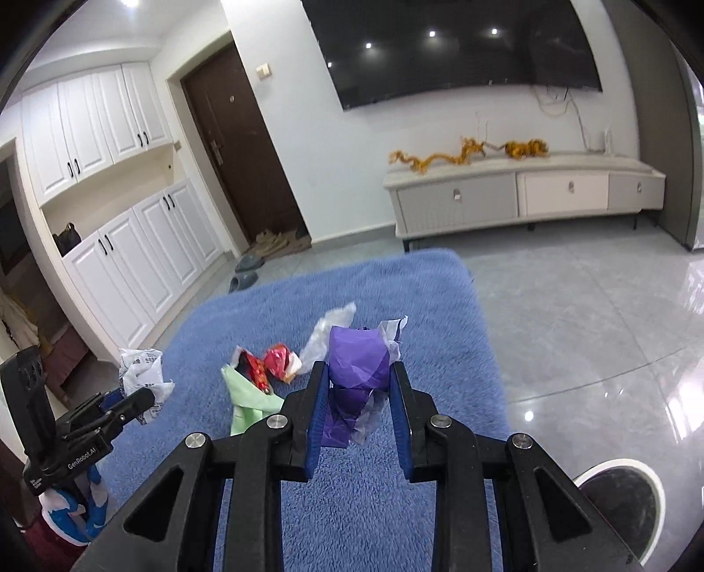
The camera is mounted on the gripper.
Query: is there a green paper here
Result: yes
Query: What's the camera's distance to the purple wrapper? No need to be exact.
Result: around 11 cm
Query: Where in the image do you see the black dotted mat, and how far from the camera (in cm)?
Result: black dotted mat not visible
Query: Point to a red wrapper, then give the depth in cm.
Result: (272, 366), 30 cm
